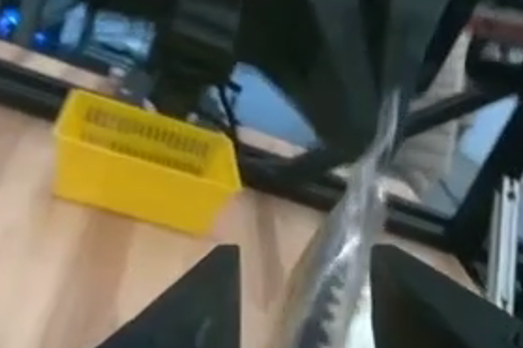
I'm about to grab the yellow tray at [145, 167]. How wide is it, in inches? 5.8 in.
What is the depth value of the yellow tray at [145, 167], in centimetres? 47.6 cm.
